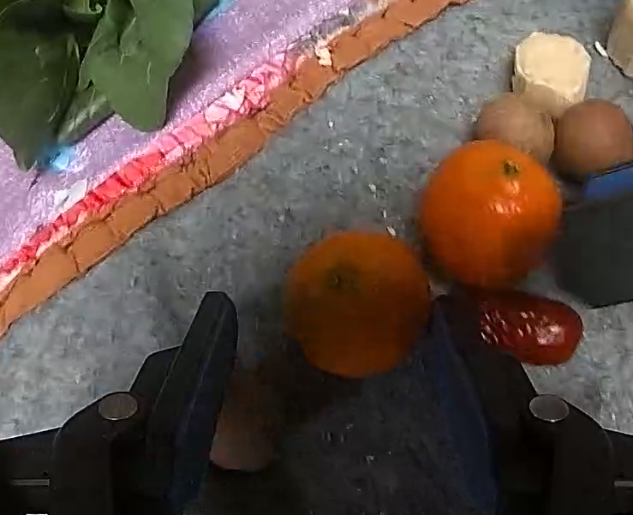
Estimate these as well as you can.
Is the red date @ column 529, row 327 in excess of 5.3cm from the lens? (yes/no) yes
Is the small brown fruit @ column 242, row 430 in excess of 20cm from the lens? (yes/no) no
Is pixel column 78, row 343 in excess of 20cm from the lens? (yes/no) no
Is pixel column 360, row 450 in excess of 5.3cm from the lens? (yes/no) yes
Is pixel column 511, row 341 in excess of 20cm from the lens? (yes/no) no
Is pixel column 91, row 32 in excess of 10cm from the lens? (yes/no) yes
